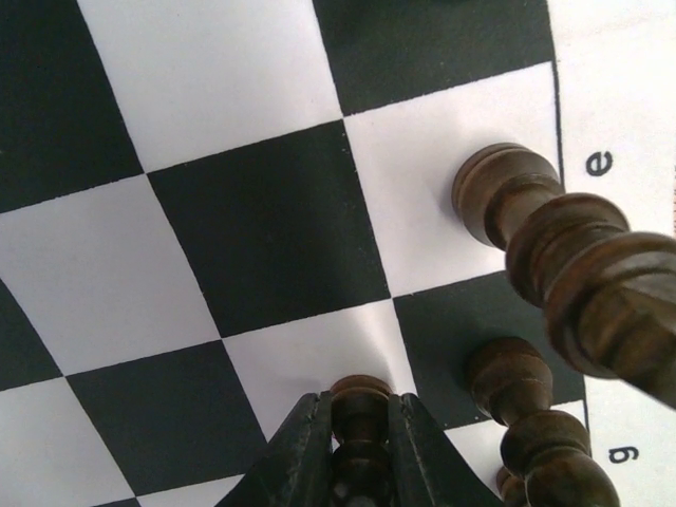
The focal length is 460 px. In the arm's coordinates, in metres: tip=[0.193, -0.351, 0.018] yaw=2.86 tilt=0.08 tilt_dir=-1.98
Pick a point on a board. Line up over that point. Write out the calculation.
Board: pixel (188, 247)
Where the gripper would land: (359, 417)
Offset right in the picture ~ -0.032 m
Offset up in the picture ~ 0.036 m
Picture right, in the arm's axes = (cos(yaw), sin(yaw)) = (cos(2.86), sin(2.86)) = (-0.961, 0.278)
Picture up, in the arm's axes = (-sin(yaw), cos(yaw)) = (-0.278, -0.961)
Move = offset right * picture right + offset up * picture up = -0.032 * (-0.961, 0.278) + 0.036 * (-0.278, -0.961) = (0.021, -0.043) m
New position = tip + move = (0.193, -0.351) + (0.021, -0.043) = (0.214, -0.394) m
Distance to move = sqrt(0.021**2 + (-0.043)**2) = 0.048 m
Already lined up (within 0.02 m)? 0.048 >= 0.02, so no
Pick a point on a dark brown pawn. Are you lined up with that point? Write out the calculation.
Dark brown pawn: pixel (545, 444)
Where the gripper would land: (359, 417)
Offset right in the picture ~ 0.030 m
Offset up in the picture ~ 0.011 m, ignoring height (the point only appears below the landing spot because of the viewpoint)
Picture right, in the arm's axes = (cos(yaw), sin(yaw)) = (cos(2.86), sin(2.86)) = (-0.961, 0.278)
Picture up, in the arm's axes = (-sin(yaw), cos(yaw)) = (-0.278, -0.961)
Move = offset right * picture right + offset up * picture up = 0.030 * (-0.961, 0.278) + 0.011 * (-0.278, -0.961) = (-0.032, -0.002) m
New position = tip + move = (0.193, -0.351) + (-0.032, -0.002) = (0.161, -0.353) m
Distance to move = sqrt((-0.032)**2 + (-0.002)**2) = 0.032 m
Lined up (within 0.02 m)? 0.032 >= 0.02, so no
